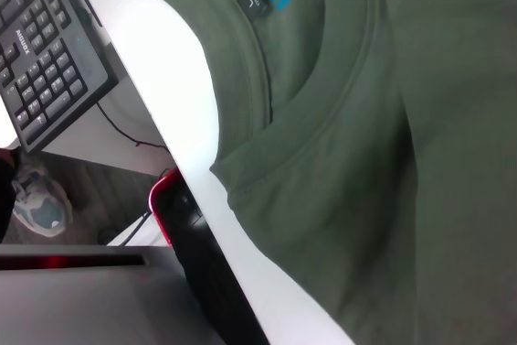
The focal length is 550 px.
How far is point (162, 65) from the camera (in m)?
0.310
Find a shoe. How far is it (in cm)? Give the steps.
Location: (39, 202)
Edges: (16, 176), (64, 230)
Span in pixels = √((64 - 16)² + (230 - 176)²) = 72 px
True span ≈ 14.3 cm
Distance = focal length × true span / span in pixels = 550 × 14.3 / 72 = 109.2 cm
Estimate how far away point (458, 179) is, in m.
0.220
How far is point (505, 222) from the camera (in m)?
0.212
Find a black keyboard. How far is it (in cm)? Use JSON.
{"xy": [30, 43], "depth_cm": 59.1}
